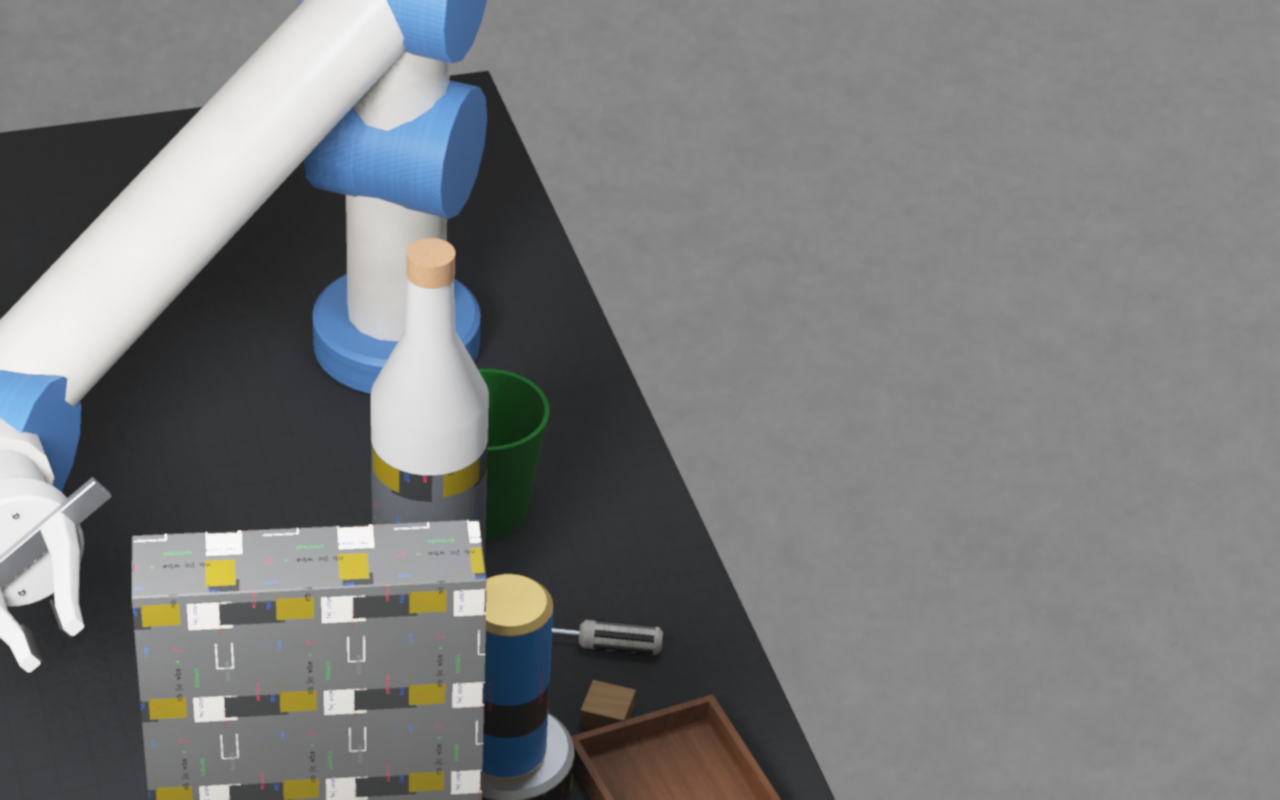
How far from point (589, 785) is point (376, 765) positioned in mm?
213

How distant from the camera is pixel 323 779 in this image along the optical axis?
170.0 centimetres

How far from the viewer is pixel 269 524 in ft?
6.74

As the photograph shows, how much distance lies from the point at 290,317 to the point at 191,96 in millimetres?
1677

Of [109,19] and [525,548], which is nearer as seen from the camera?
[525,548]

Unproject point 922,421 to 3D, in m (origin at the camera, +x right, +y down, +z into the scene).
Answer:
(0.331, 0.025, 3.411)

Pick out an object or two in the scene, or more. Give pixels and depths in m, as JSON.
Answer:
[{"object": "can", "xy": [516, 676], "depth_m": 1.771}, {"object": "bottle", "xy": [429, 408], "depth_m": 1.850}]

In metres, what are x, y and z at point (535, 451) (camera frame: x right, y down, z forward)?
(-0.072, 0.036, 2.014)

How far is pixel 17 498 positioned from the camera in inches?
68.53

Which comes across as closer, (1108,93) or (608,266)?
(608,266)

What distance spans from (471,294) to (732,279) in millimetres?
1409

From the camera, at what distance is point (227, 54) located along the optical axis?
392.6 cm

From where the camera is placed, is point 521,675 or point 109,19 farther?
point 109,19

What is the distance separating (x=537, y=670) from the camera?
1778 millimetres

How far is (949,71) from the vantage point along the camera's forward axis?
3985 millimetres

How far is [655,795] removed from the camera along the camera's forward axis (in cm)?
187.3

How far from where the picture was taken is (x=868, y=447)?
3.37 meters

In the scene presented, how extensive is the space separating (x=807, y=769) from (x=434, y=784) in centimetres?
29.7
